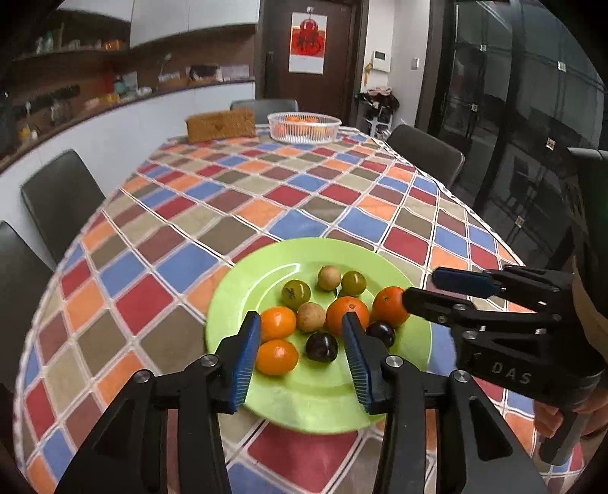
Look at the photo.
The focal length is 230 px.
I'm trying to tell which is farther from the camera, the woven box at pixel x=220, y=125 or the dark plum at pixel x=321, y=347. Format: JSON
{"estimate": "woven box"}
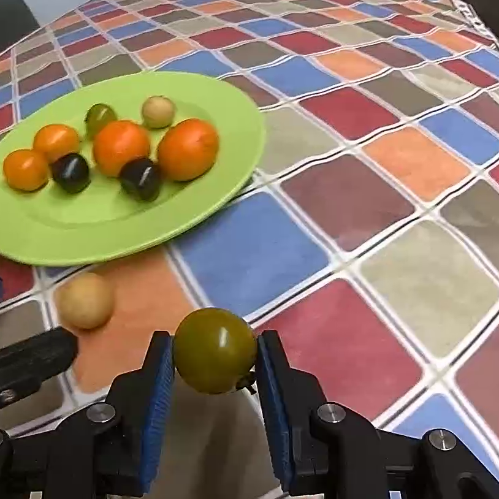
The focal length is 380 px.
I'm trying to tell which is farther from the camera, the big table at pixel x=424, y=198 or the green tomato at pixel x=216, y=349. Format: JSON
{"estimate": "big table"}
